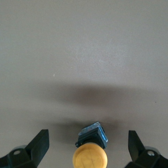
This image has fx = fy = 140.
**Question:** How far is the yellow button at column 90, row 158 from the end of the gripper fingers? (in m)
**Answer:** Around 0.028 m, I'd say.

